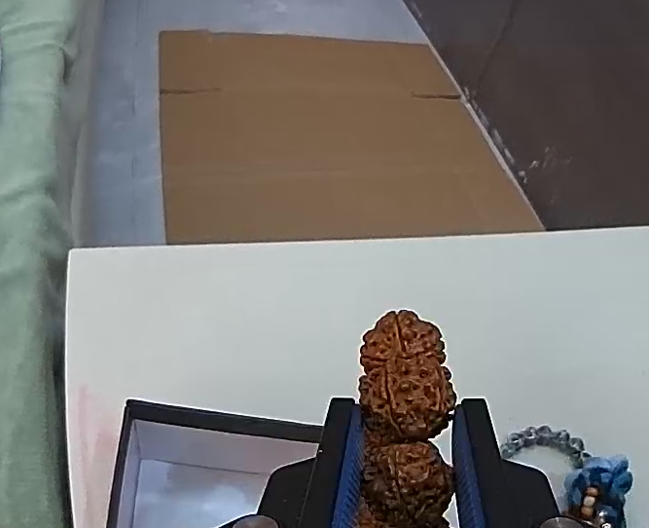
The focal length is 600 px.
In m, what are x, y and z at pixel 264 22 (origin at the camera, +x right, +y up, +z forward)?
(-0.159, 0.583, 1.378)

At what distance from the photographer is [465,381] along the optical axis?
12.71 inches

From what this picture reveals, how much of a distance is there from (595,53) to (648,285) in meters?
0.69

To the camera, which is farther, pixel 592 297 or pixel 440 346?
pixel 592 297

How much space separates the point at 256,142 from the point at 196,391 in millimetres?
864

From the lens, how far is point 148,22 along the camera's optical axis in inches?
51.04

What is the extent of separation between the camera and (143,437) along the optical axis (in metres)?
0.23

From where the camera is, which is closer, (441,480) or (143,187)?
(441,480)

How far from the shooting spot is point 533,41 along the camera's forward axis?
3.559ft

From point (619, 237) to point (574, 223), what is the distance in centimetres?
64.1

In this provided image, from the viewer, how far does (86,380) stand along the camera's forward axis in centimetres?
27.7

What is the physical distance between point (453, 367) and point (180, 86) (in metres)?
1.01

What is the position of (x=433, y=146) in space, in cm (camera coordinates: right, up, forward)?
(22.0, 24.0, 119.5)

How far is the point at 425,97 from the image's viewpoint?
1.30 metres

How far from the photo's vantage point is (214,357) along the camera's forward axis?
30.3 centimetres

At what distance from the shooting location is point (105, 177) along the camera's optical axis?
0.97 m

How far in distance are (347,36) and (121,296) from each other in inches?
49.34

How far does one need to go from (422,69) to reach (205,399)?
125.3 centimetres

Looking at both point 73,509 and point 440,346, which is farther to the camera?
point 73,509

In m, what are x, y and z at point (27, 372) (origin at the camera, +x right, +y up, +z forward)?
(-0.156, -0.055, 0.283)

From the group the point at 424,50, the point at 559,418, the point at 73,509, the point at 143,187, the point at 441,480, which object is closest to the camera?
the point at 441,480

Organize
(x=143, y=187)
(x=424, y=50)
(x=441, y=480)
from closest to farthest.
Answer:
(x=441, y=480) < (x=143, y=187) < (x=424, y=50)

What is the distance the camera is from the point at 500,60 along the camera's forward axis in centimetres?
120.1
